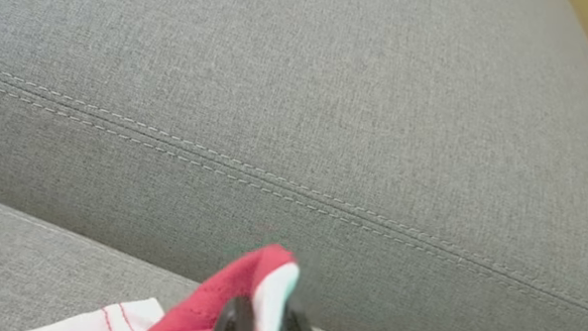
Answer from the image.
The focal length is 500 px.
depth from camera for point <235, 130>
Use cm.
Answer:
Depth: 27.5cm.
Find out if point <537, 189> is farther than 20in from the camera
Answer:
No.
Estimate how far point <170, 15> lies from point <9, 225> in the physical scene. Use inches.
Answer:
They're about 6.6in apart.
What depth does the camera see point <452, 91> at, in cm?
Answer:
Around 34.9cm.
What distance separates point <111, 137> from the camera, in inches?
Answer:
Approximately 10.3in.
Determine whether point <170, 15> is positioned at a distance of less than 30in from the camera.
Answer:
Yes.
